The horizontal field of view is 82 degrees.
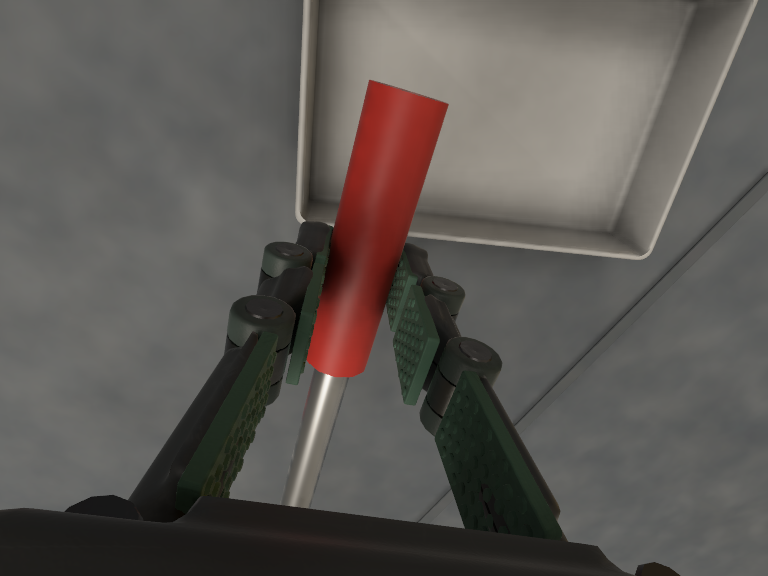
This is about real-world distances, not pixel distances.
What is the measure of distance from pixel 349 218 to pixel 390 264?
23mm

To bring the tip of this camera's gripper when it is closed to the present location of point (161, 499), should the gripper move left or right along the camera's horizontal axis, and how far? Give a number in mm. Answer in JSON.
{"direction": "left", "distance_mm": 24}

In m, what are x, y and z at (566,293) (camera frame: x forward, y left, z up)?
(0.370, -0.152, -0.005)

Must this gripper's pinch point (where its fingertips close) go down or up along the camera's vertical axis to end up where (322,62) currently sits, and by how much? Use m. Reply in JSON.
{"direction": "up", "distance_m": 0.140}

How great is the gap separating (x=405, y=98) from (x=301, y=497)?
190mm

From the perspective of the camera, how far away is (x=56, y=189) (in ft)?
1.020

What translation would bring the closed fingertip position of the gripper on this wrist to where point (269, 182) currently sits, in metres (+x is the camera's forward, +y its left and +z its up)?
(0.146, 0.072, 0.072)

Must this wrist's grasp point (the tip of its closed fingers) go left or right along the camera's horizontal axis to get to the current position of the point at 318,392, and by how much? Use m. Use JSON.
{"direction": "left", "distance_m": 0.019}

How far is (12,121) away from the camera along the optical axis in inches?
11.42

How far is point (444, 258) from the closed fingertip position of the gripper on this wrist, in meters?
0.190

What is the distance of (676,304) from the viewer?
0.380m

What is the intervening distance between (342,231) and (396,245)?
0.066ft

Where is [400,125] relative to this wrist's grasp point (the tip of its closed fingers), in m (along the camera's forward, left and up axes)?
(-0.030, -0.014, 0.048)

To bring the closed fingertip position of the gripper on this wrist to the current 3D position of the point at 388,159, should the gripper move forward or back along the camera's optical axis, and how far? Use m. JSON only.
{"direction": "back", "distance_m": 0.026}

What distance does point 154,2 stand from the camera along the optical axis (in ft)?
0.870

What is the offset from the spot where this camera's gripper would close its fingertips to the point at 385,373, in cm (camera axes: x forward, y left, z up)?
(22.7, -1.1, -7.9)

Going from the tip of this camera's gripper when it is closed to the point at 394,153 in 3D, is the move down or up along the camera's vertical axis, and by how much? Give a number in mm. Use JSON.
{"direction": "up", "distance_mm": 41}

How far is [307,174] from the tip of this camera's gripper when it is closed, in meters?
0.149

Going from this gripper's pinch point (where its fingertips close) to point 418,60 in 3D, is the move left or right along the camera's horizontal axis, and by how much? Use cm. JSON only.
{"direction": "right", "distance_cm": 3.1}

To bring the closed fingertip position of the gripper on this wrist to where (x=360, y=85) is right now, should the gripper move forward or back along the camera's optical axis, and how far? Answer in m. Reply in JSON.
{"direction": "forward", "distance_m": 0.118}
